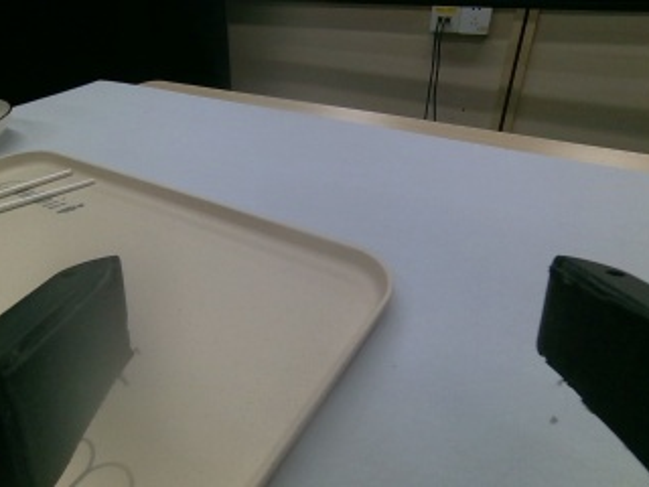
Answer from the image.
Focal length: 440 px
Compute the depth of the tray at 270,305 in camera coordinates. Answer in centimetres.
roughly 23.4 cm
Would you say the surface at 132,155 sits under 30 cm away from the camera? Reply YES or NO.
NO
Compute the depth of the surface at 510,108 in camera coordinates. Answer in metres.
roughly 1.476 m
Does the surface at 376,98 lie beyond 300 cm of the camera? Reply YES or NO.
NO
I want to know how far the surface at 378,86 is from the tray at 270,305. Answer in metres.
roughly 1.563 m
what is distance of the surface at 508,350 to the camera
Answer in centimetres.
roughly 21.4 cm
